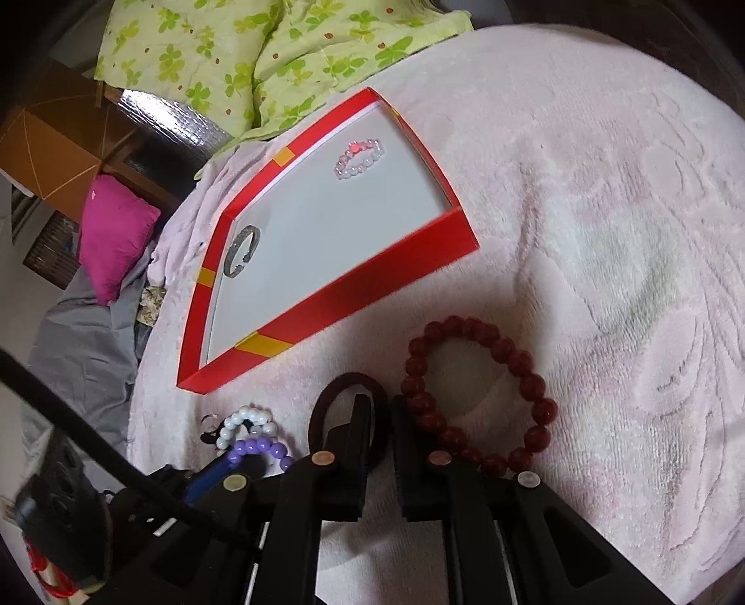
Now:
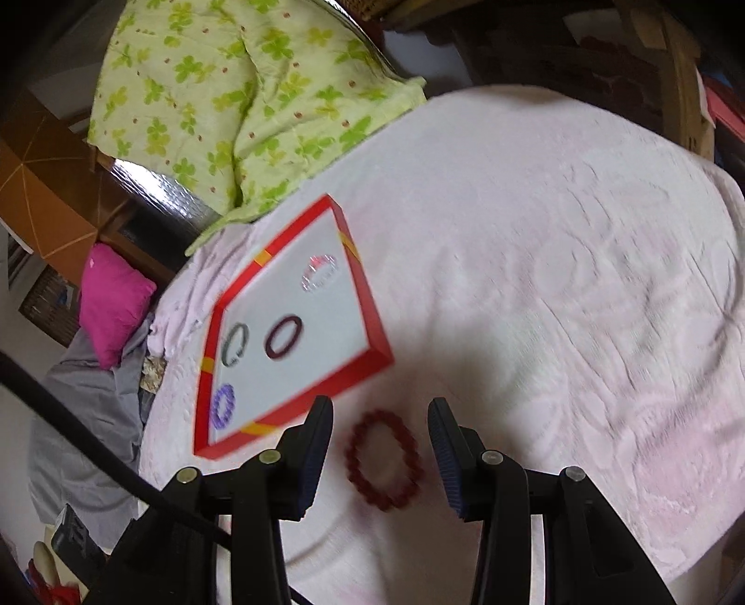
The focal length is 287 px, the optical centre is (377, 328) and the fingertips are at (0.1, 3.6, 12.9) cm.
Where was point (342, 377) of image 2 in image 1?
[401, 259]
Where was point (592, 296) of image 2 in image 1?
[706, 209]
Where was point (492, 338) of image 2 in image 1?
[612, 225]
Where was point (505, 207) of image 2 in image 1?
[590, 109]
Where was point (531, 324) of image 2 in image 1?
[654, 220]
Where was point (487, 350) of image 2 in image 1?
[610, 237]
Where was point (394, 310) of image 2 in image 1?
[468, 187]
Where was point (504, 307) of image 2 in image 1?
[617, 198]
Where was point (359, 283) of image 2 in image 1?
[421, 152]
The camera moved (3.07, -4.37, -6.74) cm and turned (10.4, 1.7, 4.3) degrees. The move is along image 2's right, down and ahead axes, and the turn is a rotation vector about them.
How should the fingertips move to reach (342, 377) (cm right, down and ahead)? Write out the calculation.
In image 1: (401, 259)
Lens distortion: small
Corrected for the turn = (401, 259) rotated by (-10.4, -1.7, -4.3) degrees = (389, 311)
Shift in y = 311 - 377 = -66 px
Pixels from centre = 311 - 328 = -17 px
Depth = (focal length * move down - pixels from centre * move ahead) / shift = (287 * (-4.37) - (-17) * (-6.74)) / (-66) = (-1254.19 - 114.58) / (-66) = -1368.77 / (-66) = 20.7 cm
Right of the camera = (x - centre x) * depth / focal length = (342 - 377) * 20.7 / 287 = -2.5 cm
Down from the camera = (y - centre y) * depth / focal length = (377 - 328) * 20.7 / 287 = 3.5 cm
Offset = (right, down, depth) - fingertips = (-2.5, 3.5, 20.7) - (0.1, 3.6, 12.9) = (-2.6, -0.1, 7.8) cm
Between the fingers? no
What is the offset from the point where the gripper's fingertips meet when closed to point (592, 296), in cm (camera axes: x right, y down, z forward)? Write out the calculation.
In image 1: (706, 209)
Lens distortion: too large to triangulate
Estimated depth ~ 14.3 cm
Right of the camera ~ 13.6 cm
Down from the camera ~ -2.0 cm
Offset = (right, down, depth) - fingertips = (13.6, -2.0, 14.3) - (0.1, 3.6, 12.9) = (13.5, -5.6, 1.4) cm
Between the fingers? no
